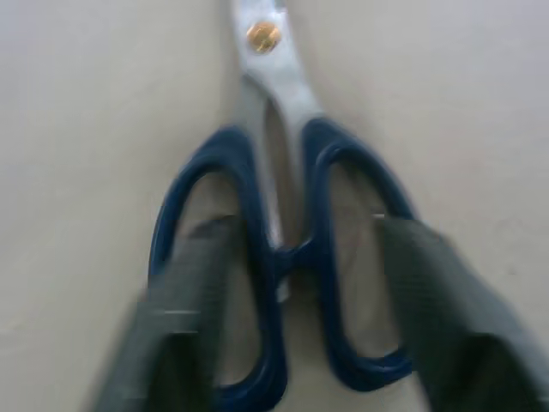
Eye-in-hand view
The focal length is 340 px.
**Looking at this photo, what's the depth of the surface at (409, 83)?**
11.8 centimeters.

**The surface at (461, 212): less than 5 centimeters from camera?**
No.

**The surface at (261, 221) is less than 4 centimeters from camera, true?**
No.

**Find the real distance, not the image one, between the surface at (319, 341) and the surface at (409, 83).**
9.2 centimeters.

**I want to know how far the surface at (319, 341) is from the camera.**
9.8 centimeters.

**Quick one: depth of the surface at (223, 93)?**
11.8 centimeters.

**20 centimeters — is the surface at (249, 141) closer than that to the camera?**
Yes.

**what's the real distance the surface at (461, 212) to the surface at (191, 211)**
8.6 centimeters.

